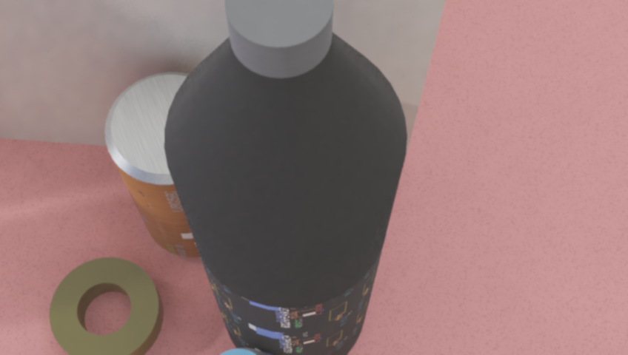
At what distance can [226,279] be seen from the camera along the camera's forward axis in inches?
13.51

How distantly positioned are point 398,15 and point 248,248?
6.37 inches

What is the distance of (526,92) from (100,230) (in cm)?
30.3

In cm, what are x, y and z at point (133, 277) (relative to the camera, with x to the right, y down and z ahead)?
(-10.9, 6.0, 49.8)

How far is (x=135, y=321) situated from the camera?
487 millimetres

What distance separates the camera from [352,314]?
407 millimetres

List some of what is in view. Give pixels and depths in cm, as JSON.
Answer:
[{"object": "bottle", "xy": [287, 175], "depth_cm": 26.2}]

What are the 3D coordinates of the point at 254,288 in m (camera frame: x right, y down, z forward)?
(-0.024, 0.045, 0.333)

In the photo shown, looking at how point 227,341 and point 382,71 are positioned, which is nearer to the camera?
point 382,71

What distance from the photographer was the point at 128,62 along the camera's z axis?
17.91 inches

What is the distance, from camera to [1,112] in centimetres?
52.2

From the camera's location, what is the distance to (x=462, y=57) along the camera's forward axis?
586 mm

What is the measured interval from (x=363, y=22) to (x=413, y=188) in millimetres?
168

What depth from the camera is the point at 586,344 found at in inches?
19.78

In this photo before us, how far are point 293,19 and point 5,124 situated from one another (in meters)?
0.369

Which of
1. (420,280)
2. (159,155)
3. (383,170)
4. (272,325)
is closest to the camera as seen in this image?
(383,170)

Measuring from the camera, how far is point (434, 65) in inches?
22.97

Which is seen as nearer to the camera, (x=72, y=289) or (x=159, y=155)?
(x=159, y=155)
